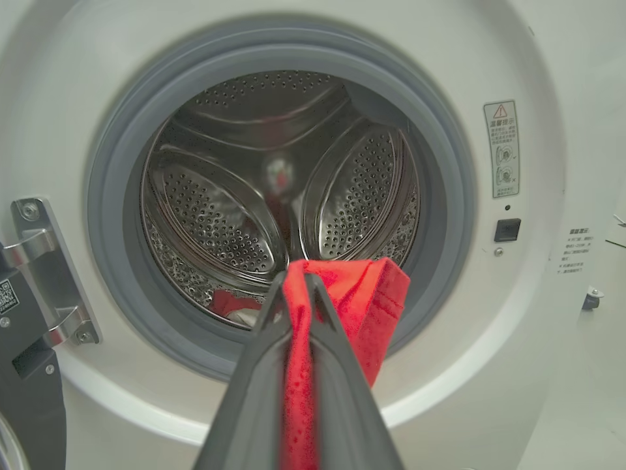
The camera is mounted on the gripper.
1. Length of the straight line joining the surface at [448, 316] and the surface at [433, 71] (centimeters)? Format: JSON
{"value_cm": 21.5}
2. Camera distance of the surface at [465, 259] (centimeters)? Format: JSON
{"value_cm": 27.8}
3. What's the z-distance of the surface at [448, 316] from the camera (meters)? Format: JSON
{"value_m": 0.303}
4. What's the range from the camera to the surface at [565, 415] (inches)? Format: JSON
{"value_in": 23.0}
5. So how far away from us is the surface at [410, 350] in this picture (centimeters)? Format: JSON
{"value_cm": 31.5}
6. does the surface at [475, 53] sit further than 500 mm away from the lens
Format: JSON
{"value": false}
